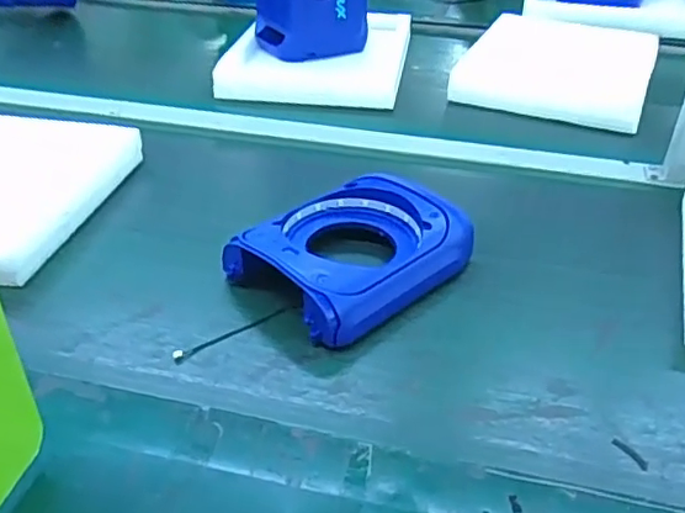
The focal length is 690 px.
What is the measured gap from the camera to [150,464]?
1.679 feet

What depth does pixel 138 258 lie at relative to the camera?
29.25 inches

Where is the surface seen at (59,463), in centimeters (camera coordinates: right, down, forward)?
(-20.9, 15.2, 50.7)

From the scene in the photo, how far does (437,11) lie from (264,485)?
1.104 metres

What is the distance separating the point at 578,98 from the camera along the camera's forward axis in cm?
101.2

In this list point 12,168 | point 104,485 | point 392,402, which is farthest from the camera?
point 12,168

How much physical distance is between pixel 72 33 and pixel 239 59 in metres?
0.442

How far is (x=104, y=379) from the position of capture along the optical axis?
577 millimetres

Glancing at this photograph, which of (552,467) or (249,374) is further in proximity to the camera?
(249,374)

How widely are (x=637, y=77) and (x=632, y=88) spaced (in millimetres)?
29

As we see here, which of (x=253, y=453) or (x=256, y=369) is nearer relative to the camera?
(x=253, y=453)

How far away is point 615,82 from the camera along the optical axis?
102.7cm

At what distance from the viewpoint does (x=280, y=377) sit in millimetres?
594

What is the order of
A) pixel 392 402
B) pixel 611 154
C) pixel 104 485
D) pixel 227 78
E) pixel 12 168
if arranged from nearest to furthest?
pixel 104 485 → pixel 392 402 → pixel 12 168 → pixel 611 154 → pixel 227 78

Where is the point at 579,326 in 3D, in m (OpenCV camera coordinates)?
(0.227, 0.067, 0.656)

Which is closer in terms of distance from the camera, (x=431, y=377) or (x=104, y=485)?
(x=104, y=485)

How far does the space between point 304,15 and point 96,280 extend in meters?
0.561

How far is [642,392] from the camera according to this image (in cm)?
58.6

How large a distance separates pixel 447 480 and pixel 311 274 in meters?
0.215

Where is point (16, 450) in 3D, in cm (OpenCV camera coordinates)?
(-22.6, 13.5, 47.6)

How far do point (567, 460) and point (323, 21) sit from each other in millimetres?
772

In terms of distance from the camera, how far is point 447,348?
63.5 cm

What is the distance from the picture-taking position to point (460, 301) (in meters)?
0.687
